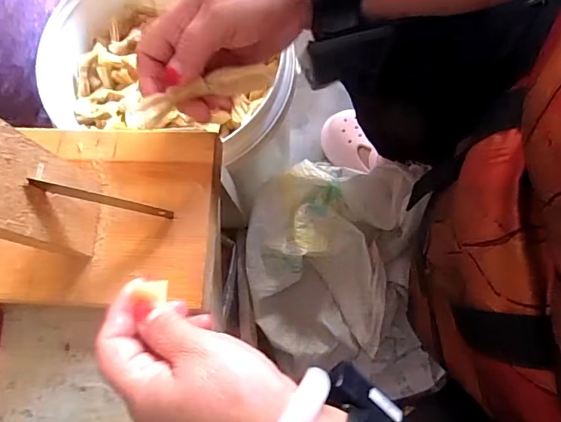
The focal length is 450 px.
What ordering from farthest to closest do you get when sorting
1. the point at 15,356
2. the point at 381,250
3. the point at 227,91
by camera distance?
1. the point at 381,250
2. the point at 15,356
3. the point at 227,91

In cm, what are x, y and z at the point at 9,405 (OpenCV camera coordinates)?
(-20.3, 14.6, 35.2)

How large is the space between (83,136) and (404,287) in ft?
1.253

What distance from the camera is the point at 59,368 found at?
354 millimetres

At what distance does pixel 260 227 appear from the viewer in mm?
616

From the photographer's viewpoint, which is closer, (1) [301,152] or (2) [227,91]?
(2) [227,91]

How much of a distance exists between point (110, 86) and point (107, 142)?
0.905ft

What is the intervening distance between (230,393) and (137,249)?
15.9cm

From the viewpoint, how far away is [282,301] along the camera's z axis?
636 millimetres

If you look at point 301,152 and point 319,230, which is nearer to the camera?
point 319,230

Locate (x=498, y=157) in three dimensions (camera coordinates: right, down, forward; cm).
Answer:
(14.7, -3.6, 29.7)

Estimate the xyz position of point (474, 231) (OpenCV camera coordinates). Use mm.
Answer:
(130, 14, 297)

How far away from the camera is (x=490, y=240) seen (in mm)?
285

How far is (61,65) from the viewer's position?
1.989 feet

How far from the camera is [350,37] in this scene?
1.070 feet

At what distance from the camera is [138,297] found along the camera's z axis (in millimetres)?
275

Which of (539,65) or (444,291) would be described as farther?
(444,291)

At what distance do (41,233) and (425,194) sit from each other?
1.001ft

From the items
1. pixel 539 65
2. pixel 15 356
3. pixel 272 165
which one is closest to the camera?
pixel 539 65

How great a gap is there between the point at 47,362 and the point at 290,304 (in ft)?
1.114

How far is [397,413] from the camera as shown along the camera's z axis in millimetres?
286

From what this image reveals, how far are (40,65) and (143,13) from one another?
0.498 feet

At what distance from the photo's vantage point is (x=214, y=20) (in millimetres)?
291
